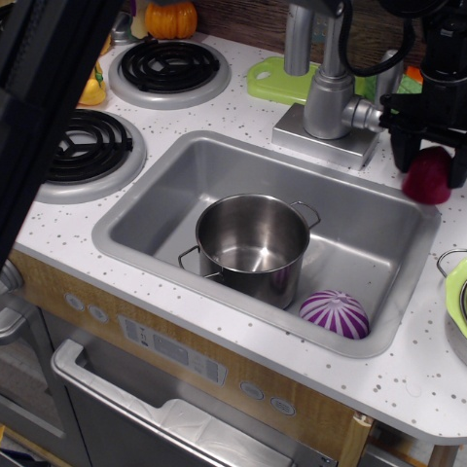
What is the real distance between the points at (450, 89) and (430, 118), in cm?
3.3
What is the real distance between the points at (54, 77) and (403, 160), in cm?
40.3
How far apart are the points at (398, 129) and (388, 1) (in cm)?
16.7
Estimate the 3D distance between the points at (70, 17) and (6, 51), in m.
0.023
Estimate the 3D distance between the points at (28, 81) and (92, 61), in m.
0.021
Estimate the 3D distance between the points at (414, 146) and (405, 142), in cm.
2.8
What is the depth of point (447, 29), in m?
0.410
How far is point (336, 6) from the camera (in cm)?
18.6
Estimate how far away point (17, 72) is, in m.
0.166
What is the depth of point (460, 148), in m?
0.466
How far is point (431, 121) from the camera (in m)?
0.467
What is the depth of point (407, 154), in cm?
51.1
